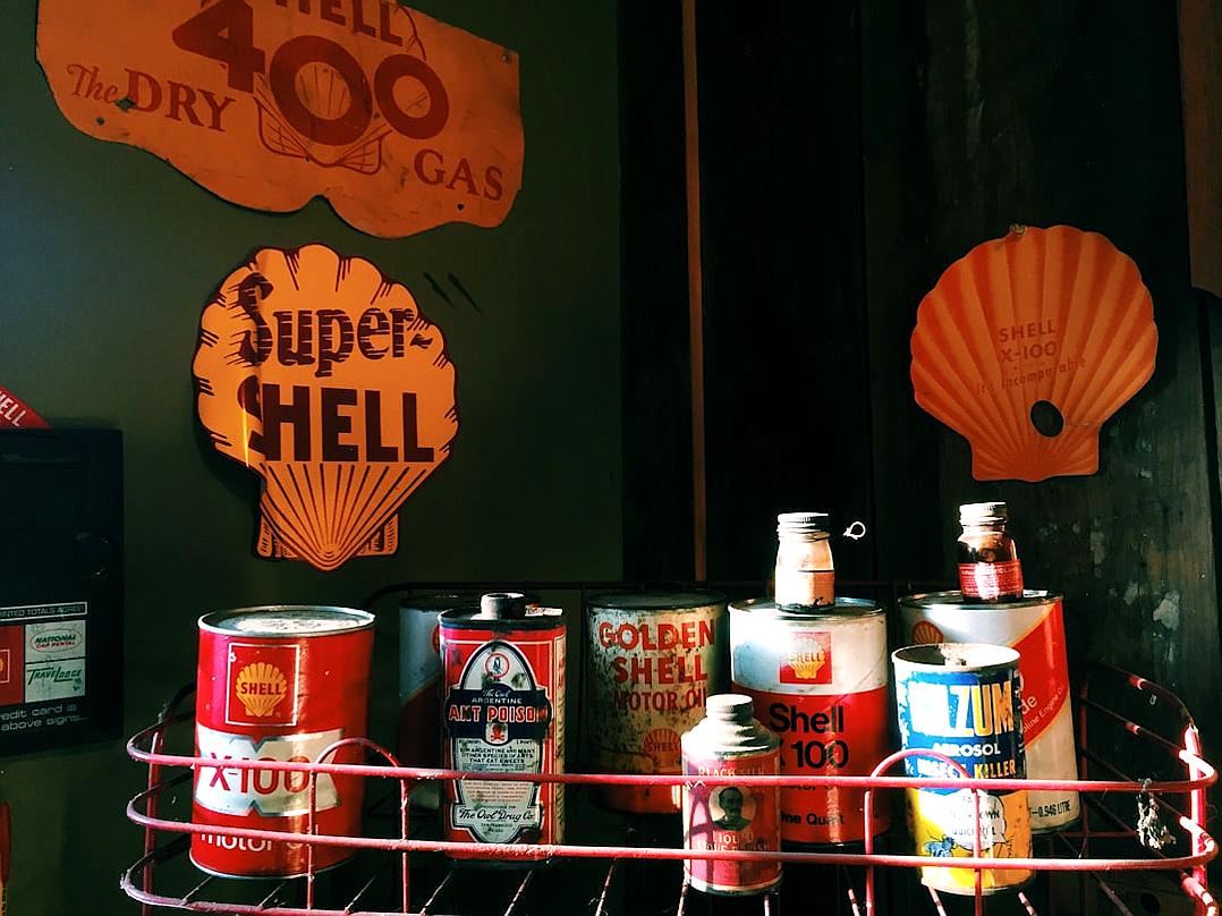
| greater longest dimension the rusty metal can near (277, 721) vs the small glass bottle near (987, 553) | the rusty metal can |
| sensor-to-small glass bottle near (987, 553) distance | 79.9 centimeters |
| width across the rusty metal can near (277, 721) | 9.4 centimeters |
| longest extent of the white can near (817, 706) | 13.7 centimeters |
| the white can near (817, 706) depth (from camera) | 76.7 centimeters |
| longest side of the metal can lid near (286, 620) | 10.3 centimeters |
